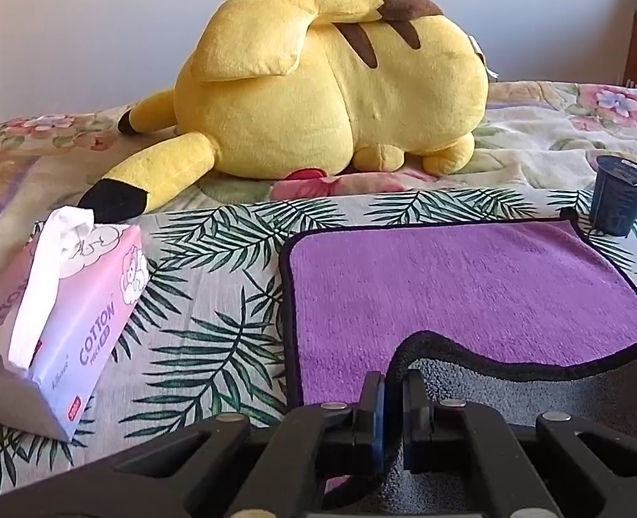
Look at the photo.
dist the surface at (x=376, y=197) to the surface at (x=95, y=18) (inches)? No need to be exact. 54 in.
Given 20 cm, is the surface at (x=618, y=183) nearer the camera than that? No.
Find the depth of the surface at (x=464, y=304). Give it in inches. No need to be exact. 13 in.
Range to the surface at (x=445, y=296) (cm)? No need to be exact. 33 cm.
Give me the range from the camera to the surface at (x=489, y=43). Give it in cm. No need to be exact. 147 cm.
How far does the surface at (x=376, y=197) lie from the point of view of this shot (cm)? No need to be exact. 47 cm.
